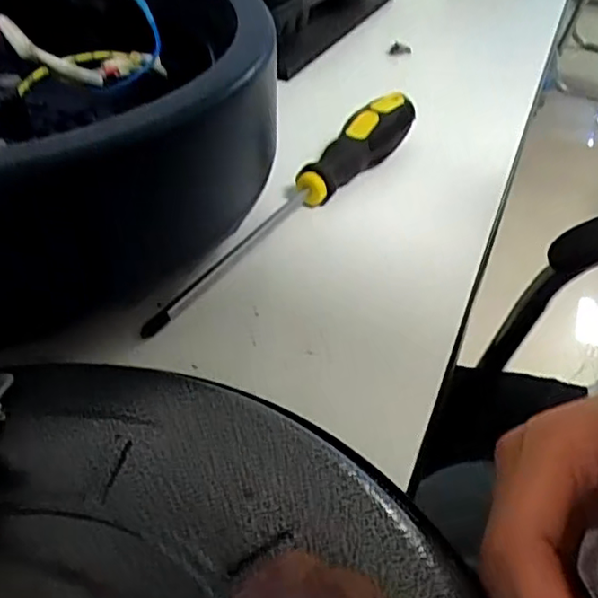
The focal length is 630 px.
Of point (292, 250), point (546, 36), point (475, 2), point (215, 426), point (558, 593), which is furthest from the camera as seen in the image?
point (546, 36)

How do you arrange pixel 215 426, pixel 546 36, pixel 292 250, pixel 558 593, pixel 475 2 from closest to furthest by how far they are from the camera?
pixel 558 593 → pixel 215 426 → pixel 292 250 → pixel 475 2 → pixel 546 36

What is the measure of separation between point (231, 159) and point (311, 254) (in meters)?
0.095

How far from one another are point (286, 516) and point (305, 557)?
1.3 centimetres

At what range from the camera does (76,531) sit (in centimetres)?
16.1

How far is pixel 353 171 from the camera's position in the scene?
13.68 inches

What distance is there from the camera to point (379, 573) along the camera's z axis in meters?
0.160

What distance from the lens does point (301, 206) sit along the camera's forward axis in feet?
1.086

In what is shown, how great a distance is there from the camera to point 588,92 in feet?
8.418

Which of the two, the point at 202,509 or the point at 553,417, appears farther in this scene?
the point at 553,417

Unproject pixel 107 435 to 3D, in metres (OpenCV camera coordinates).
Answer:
(-0.056, 0.040, 0.184)

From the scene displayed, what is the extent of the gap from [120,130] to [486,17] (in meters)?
0.980

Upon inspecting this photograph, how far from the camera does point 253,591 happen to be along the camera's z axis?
0.152 metres

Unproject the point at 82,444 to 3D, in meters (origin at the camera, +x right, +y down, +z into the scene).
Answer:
(-0.063, 0.042, 0.182)

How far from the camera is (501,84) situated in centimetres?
119.9

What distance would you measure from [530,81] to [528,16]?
0.507 feet

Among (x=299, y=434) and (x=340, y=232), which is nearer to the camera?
(x=299, y=434)

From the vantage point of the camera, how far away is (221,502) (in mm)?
171

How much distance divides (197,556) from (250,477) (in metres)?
0.027

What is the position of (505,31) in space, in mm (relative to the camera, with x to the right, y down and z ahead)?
(363, -468, 1101)

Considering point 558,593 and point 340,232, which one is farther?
point 340,232

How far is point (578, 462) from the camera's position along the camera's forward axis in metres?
0.183
